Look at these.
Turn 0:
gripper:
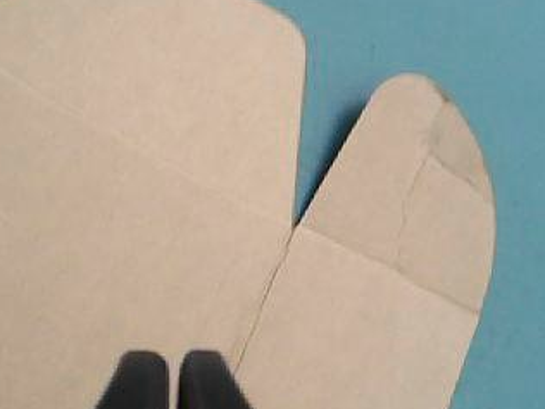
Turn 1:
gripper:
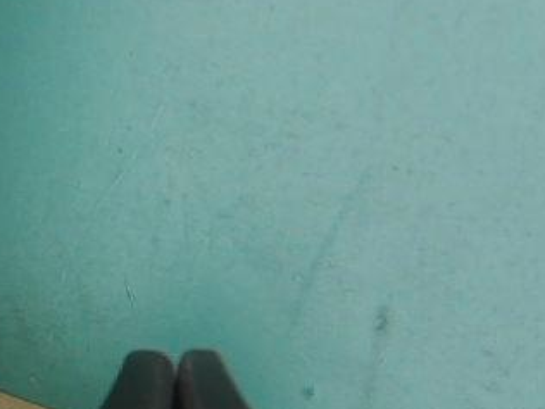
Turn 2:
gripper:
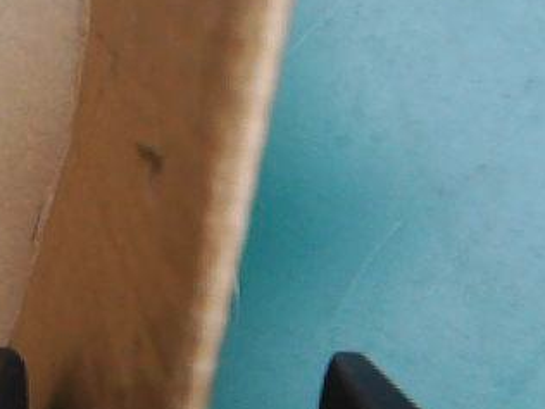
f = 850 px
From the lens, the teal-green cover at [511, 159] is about 17 centimetres away.
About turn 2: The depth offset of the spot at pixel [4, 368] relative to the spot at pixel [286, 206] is -7 centimetres.
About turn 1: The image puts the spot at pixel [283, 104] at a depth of 33 centimetres.
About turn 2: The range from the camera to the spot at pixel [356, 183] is 17 centimetres.
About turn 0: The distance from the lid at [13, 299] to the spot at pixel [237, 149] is 13 centimetres.
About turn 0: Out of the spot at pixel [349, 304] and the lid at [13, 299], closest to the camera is the lid at [13, 299].
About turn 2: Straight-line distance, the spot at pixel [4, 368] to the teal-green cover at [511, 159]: 11 centimetres.
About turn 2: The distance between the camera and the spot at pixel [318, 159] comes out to 17 centimetres.
